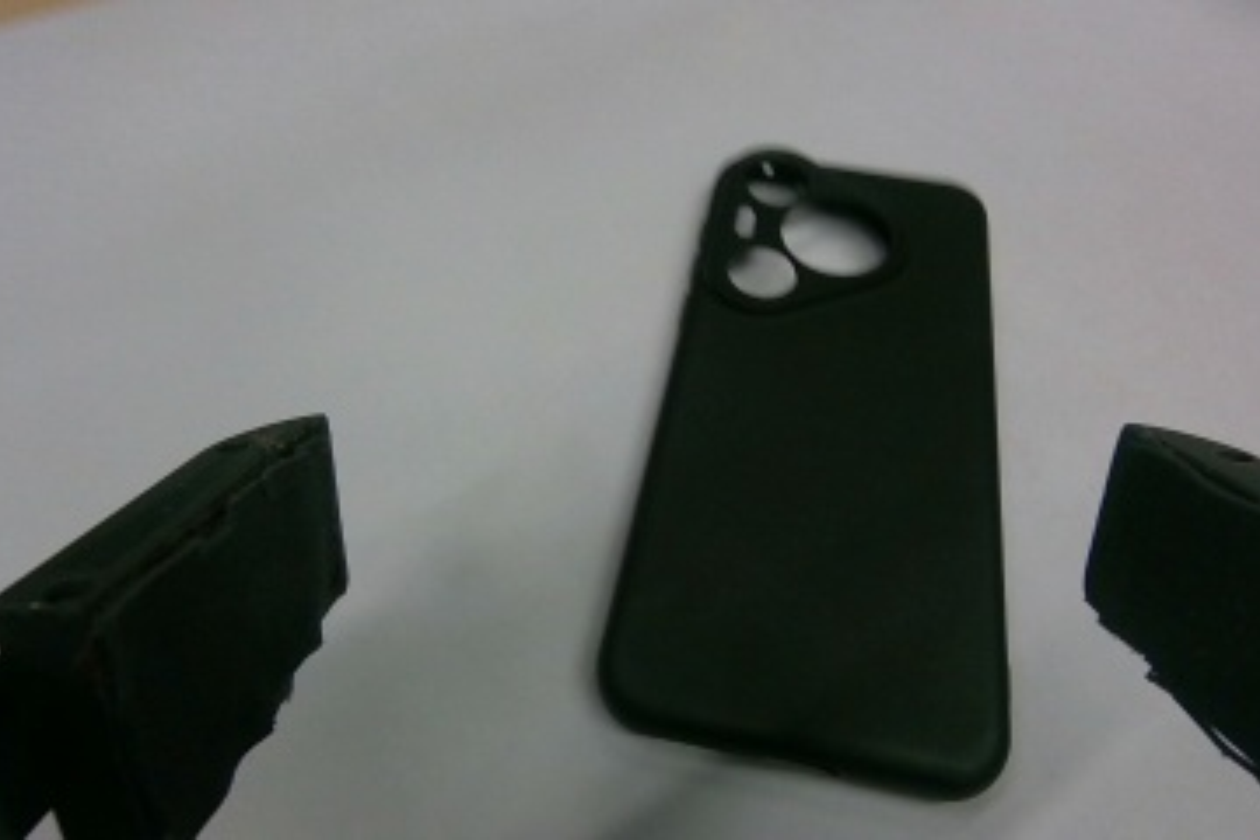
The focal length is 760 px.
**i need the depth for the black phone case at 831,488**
~6.5 inches

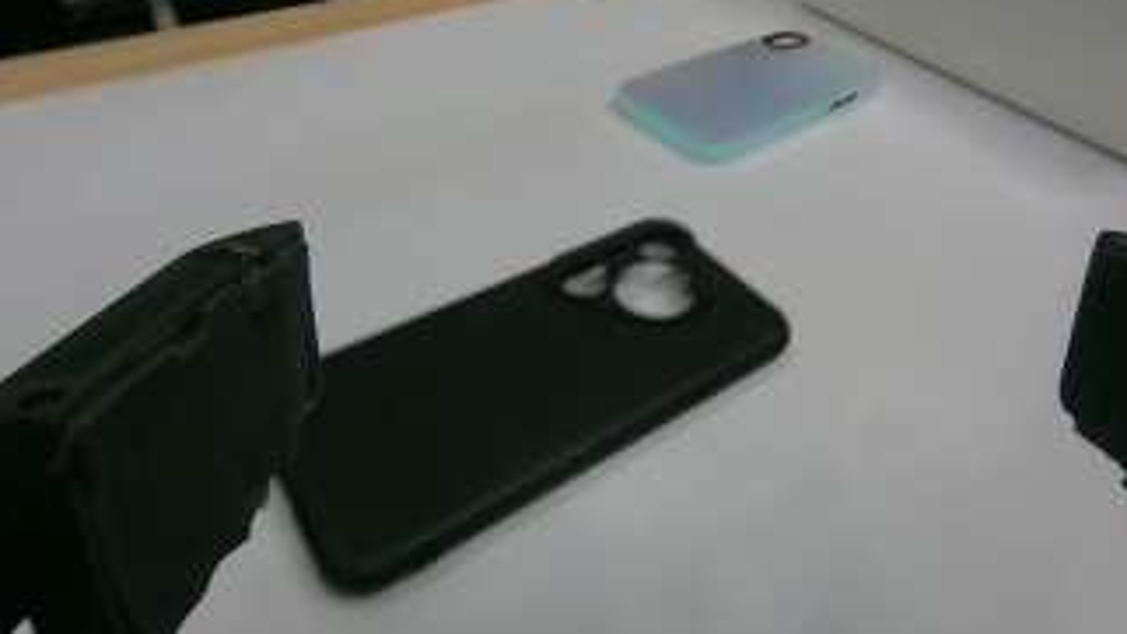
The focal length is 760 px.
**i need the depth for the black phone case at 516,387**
~9.0 inches

